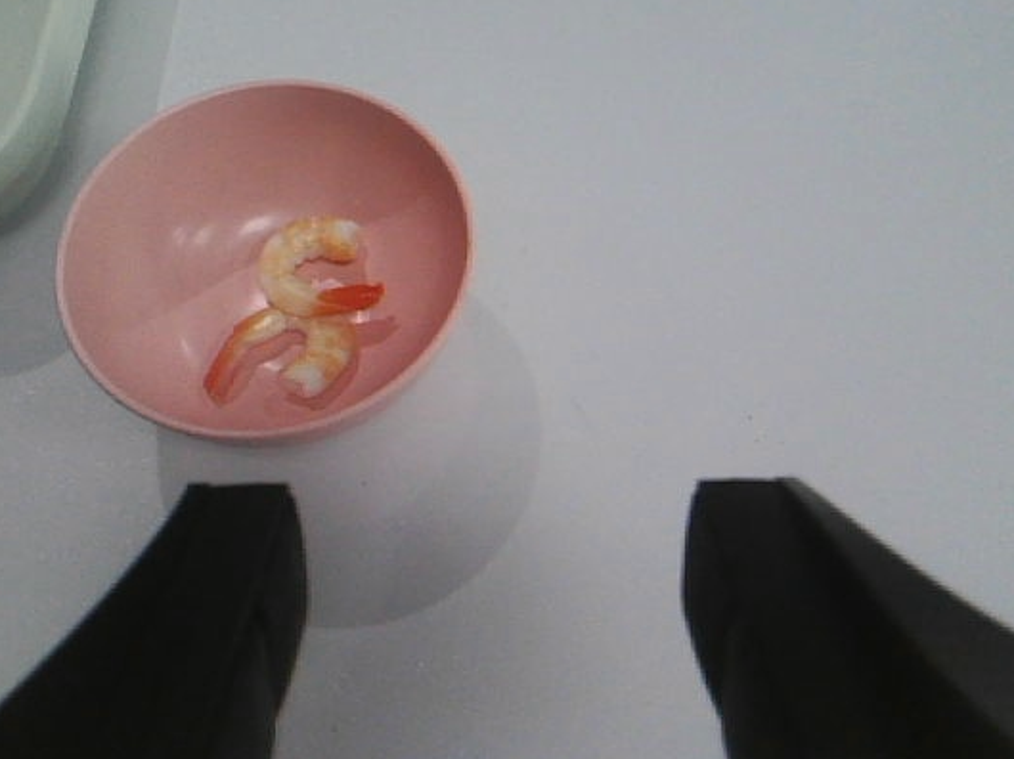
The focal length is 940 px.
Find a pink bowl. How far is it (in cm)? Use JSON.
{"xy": [169, 222], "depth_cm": 34.1}
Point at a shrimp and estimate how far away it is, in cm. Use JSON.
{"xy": [310, 238], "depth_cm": 35.6}
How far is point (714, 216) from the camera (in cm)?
38.3
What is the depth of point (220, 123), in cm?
33.9
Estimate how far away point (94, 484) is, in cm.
33.2
